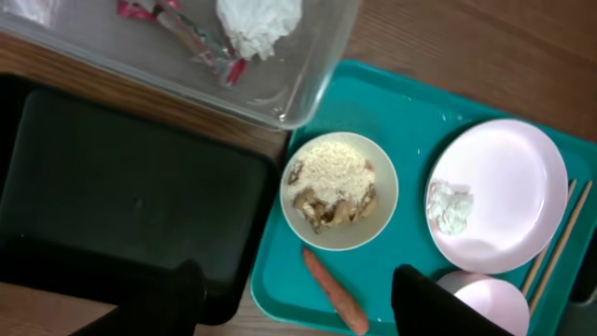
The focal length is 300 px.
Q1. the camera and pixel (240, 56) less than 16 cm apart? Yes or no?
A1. no

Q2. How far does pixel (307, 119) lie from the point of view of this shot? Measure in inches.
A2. Roughly 9.1 in.

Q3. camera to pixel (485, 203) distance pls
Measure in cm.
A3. 37.4 cm, roughly.

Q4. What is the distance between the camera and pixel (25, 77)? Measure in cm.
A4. Estimated at 28.7 cm.

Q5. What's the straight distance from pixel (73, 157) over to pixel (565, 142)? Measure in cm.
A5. It comes to 56.4 cm.

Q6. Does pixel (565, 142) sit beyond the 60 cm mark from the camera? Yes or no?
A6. no

